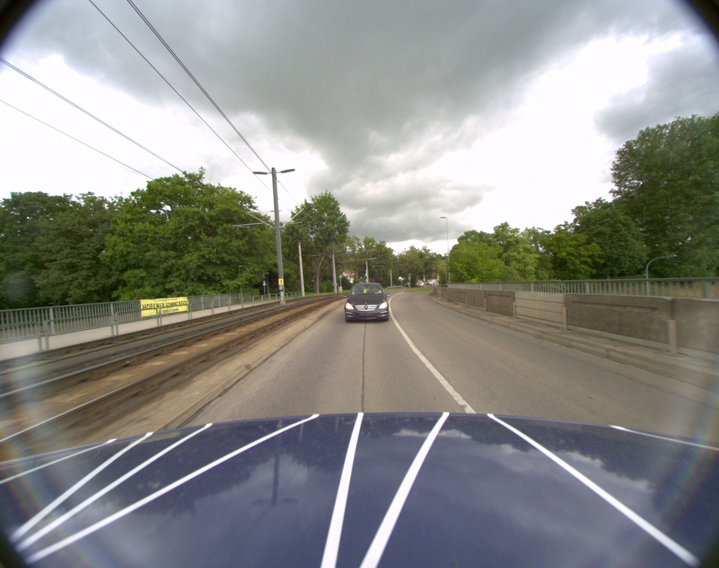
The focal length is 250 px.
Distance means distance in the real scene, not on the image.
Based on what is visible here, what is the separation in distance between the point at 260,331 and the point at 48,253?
1683 inches

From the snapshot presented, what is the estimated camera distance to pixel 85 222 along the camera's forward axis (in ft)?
94.3

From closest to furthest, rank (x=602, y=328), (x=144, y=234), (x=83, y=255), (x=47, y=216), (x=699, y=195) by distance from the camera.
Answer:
(x=602, y=328) < (x=144, y=234) < (x=83, y=255) < (x=47, y=216) < (x=699, y=195)

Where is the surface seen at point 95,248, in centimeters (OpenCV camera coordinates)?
(-2962, -422, 2821)

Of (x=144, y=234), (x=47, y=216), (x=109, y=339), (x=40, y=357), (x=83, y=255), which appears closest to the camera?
(x=40, y=357)

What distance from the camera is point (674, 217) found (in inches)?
1966

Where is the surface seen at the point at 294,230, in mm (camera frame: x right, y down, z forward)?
(-10667, -9027, 40458)

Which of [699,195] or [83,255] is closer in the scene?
[83,255]

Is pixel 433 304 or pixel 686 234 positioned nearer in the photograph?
pixel 433 304

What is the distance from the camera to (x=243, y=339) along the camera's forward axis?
7.79 meters

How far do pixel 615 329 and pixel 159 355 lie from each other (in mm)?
9589

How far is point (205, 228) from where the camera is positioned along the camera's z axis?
24.7m

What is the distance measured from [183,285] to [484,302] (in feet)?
83.0

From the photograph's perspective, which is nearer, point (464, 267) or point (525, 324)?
point (525, 324)

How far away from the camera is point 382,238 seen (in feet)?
200

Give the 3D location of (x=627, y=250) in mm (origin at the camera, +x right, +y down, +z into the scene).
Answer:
(50929, -6849, 48194)

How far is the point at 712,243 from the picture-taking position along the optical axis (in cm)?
4908

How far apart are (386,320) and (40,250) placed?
45782 millimetres

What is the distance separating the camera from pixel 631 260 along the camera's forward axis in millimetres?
49156

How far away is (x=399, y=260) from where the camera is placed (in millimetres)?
78933

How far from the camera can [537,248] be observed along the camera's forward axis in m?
50.4

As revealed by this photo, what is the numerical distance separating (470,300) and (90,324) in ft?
66.2

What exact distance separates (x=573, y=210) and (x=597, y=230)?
64.2 feet
